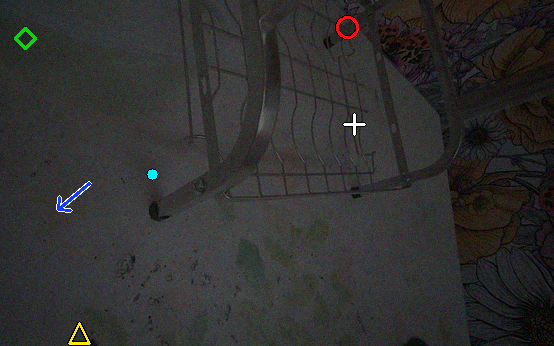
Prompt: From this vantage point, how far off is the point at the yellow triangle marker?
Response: From the lens, the point at the yellow triangle marker is about 18.9 cm away.

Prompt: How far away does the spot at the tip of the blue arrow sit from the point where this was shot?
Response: From the viewpoint of this photo, the spot at the tip of the blue arrow is 19.7 cm away.

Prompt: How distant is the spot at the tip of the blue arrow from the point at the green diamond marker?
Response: The actual distance between the point at the green diamond marker and the spot at the tip of the blue arrow is close to 11.6 cm.

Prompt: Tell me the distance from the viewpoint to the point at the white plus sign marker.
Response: Relative to the camera, the point at the white plus sign marker sits at a depth of 51.7 cm.

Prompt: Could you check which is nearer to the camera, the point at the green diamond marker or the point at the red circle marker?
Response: Between the point at the green diamond marker and the point at the red circle marker, the one closer to the camera is the point at the green diamond marker.

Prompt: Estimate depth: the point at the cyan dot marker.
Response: From the lens, the point at the cyan dot marker is about 25.0 cm away.

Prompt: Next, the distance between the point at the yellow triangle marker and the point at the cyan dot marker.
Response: Straight-line distance, the point at the yellow triangle marker to the point at the cyan dot marker: 11.8 cm.

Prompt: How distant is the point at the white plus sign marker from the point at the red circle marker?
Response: A string stretched from the point at the red circle marker to the point at the white plus sign marker would measure 13.8 cm.

